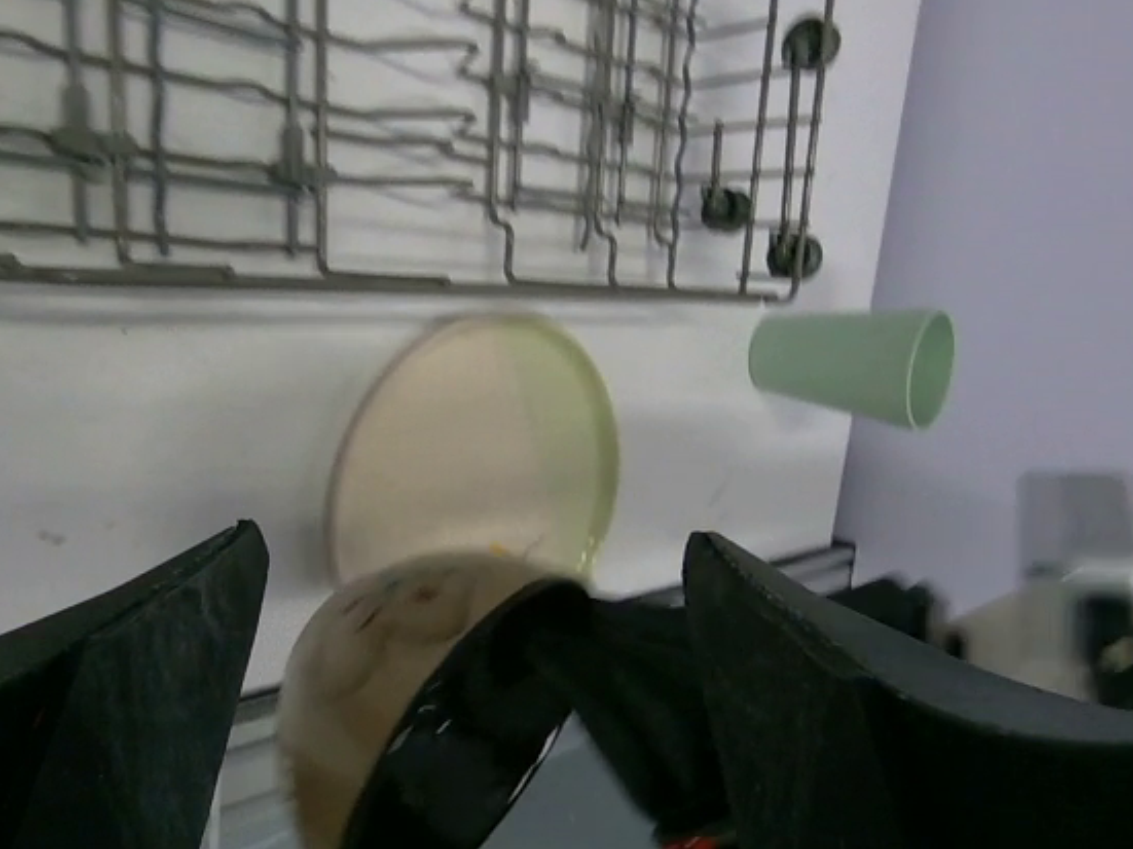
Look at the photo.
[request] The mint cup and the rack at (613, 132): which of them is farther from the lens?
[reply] When the mint cup and the rack at (613, 132) are compared by camera distance, the farther is the mint cup.
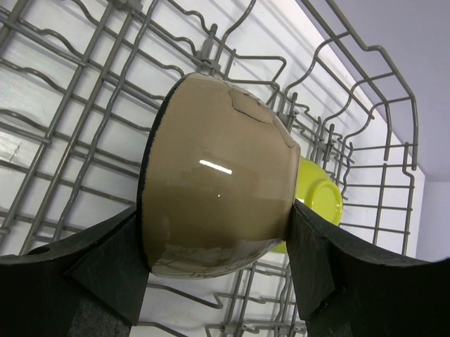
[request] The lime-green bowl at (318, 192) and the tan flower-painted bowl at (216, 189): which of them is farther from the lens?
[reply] When the lime-green bowl at (318, 192) and the tan flower-painted bowl at (216, 189) are compared by camera distance, the farther is the lime-green bowl.
